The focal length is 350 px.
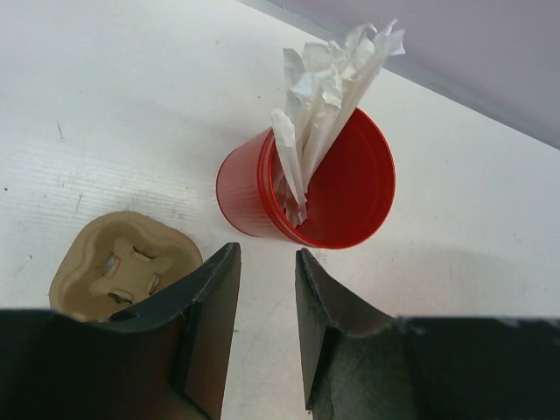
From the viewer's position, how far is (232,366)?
369 mm

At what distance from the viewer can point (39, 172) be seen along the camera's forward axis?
0.30 m

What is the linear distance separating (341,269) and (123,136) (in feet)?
0.93

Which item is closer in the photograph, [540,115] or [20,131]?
[20,131]

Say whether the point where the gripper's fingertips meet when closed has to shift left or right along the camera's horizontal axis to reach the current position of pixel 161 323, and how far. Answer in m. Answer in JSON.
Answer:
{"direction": "left", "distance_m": 0.018}

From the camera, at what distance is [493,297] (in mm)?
525

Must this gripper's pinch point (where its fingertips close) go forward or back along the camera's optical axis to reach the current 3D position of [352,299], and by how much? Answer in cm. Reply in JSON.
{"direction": "back", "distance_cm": 6.1}

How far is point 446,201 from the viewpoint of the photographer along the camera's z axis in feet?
1.61

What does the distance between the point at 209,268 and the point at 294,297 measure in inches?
11.80

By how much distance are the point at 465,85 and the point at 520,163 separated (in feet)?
0.57

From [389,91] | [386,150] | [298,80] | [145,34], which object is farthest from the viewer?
[389,91]

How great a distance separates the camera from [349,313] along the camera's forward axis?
3.04 inches

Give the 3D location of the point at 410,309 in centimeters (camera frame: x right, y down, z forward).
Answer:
(17.9, 12.9, 46.3)

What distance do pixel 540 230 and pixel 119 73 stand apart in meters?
0.66

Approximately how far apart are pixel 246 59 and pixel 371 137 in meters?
0.20

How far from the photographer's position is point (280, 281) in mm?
392

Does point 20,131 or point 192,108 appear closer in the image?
point 20,131

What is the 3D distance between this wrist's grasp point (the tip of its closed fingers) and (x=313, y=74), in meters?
0.09

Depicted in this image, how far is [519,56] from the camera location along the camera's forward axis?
40.6cm

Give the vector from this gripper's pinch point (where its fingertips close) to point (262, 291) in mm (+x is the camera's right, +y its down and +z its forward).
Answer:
(-13, 70, 234)

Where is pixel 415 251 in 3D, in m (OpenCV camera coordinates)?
(0.187, 0.051, 0.468)

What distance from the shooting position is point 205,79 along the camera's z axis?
0.36 meters

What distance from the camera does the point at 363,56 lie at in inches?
7.09

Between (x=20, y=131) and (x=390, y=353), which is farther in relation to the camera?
(x=20, y=131)

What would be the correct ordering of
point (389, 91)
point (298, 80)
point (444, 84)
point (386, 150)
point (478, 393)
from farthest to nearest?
point (444, 84) > point (389, 91) > point (386, 150) > point (298, 80) > point (478, 393)

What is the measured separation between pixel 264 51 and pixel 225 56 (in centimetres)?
4.8

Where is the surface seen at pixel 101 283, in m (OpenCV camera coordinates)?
(-0.158, 0.062, 0.304)
